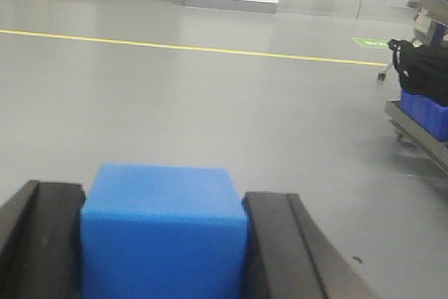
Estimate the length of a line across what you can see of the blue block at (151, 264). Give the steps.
Real span ≈ 3.2 cm
Opposite edges: (82, 262), (242, 268)
Span in the image = √((242 - 82)² + (268 - 262)²) = 160 px
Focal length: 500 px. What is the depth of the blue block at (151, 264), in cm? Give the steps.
Depth = focal length × real span / span in the image = 500 × 3.2 / 160 = 10.0 cm
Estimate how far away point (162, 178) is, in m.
0.115
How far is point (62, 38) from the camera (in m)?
3.464
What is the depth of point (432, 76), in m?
1.992
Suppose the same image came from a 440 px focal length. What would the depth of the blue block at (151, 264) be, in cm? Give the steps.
Depth = focal length × real span / span in the image = 440 × 3.2 / 160 = 8.8 cm
